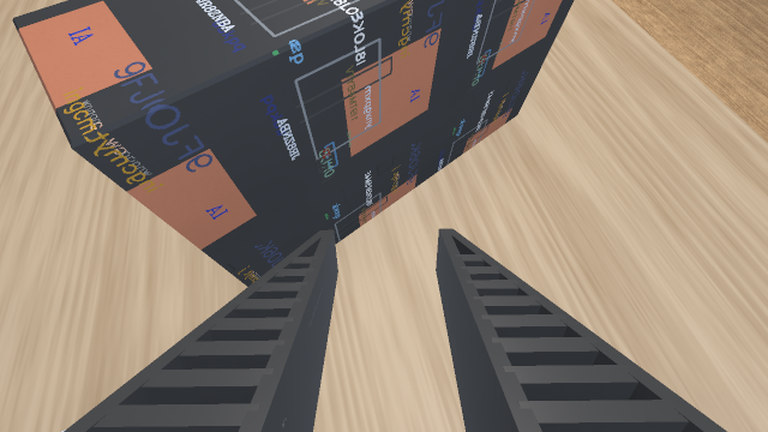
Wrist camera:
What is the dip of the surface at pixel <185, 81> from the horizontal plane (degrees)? 0
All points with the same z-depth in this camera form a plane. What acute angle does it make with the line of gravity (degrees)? 61
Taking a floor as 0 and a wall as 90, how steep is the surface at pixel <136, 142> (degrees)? 90
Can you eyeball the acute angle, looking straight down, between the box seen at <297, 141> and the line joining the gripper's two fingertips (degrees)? 39
